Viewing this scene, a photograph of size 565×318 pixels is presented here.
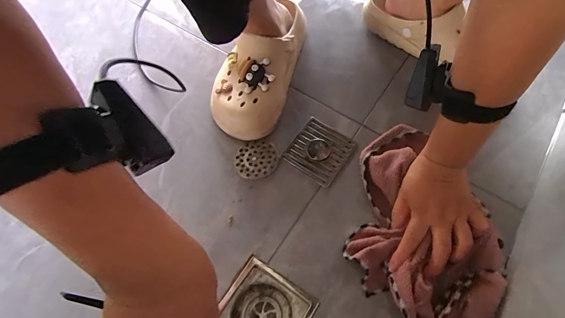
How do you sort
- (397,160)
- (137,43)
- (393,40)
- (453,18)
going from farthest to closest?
(137,43)
(393,40)
(453,18)
(397,160)

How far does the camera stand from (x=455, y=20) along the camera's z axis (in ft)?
1.48

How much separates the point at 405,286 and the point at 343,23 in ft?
1.43

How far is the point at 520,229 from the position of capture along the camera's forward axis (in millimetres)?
377

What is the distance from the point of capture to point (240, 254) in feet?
1.36

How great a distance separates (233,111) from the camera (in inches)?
17.80

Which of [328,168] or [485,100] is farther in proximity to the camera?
[328,168]

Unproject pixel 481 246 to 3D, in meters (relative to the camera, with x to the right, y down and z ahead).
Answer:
(0.234, 0.103, 0.363)

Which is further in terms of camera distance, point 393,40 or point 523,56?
point 393,40

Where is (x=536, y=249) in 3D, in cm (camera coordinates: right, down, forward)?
(27.0, 9.7, 32.3)

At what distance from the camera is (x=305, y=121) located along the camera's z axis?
48.3cm

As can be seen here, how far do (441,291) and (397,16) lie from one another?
0.40 m

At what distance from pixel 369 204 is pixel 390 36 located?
0.28 metres

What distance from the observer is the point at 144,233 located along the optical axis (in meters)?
0.22

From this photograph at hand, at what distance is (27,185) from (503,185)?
48.6 centimetres

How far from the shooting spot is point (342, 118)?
18.94 inches

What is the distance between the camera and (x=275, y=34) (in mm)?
452

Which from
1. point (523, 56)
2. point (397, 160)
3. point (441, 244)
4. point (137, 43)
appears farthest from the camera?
point (137, 43)

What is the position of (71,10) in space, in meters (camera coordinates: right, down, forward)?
(-0.374, -0.267, 0.628)

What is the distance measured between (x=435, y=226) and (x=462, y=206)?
0.04 meters

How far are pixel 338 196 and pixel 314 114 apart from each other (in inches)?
5.26

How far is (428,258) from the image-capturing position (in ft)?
1.17

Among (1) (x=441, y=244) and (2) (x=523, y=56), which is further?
(1) (x=441, y=244)
